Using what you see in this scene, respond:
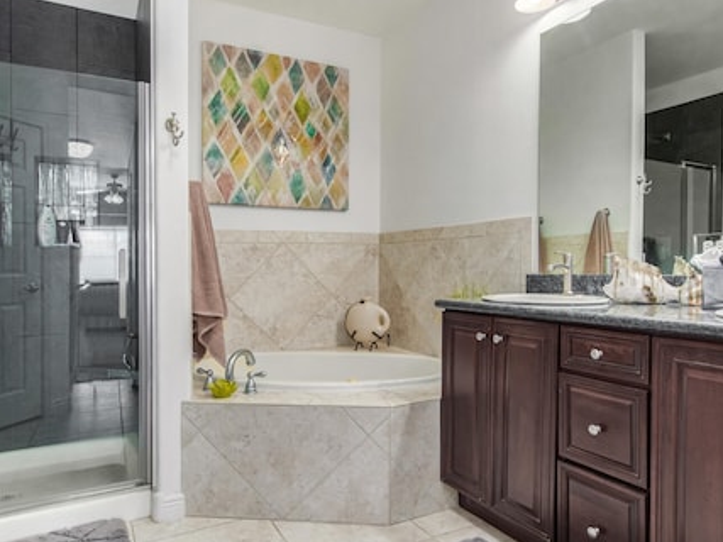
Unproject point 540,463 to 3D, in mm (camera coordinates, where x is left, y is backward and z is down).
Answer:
(-610, -1765, 652)

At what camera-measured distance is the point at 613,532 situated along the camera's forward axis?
153cm

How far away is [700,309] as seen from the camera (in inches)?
66.1

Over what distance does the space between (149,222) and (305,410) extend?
1021 mm

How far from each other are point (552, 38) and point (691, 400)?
5.74 feet

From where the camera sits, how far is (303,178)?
11.1ft

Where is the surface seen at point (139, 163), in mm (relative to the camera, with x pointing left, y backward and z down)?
(943, -2208, -459)

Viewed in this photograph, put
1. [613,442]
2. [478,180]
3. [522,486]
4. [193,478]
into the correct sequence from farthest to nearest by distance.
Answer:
[478,180] → [193,478] → [522,486] → [613,442]

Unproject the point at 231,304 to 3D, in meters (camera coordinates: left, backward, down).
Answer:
(0.80, -3.19, 0.20)

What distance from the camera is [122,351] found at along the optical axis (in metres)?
2.26

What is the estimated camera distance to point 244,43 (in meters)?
3.22

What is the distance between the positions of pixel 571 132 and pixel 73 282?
7.54 feet

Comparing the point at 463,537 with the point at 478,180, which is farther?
the point at 478,180

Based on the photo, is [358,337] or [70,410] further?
[358,337]

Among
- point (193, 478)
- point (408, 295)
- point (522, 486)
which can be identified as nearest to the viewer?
point (522, 486)

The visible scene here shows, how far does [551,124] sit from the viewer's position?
237cm

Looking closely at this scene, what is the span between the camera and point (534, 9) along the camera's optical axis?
2.29 meters

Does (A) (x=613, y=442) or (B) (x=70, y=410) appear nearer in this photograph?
(A) (x=613, y=442)

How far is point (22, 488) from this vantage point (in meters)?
2.10

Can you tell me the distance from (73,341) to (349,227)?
6.02 feet

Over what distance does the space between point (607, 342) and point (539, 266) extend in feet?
2.97

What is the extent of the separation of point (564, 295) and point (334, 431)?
43.9 inches

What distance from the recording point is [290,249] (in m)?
3.35
